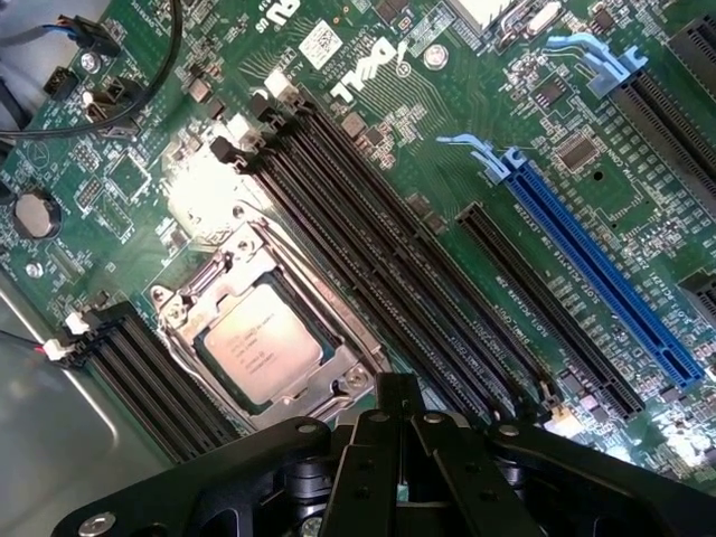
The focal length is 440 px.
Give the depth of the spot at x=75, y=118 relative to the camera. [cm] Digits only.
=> 18.8
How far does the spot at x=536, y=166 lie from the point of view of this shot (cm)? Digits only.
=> 14.7
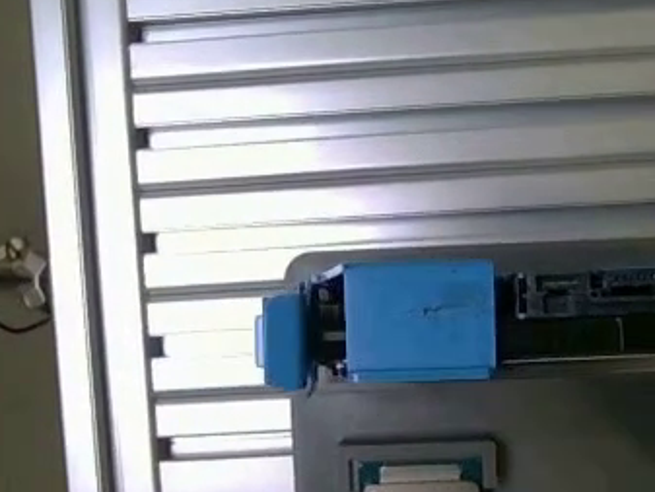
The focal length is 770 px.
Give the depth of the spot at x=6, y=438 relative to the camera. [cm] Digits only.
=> 118.4
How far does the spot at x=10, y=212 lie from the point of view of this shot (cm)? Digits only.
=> 119.4
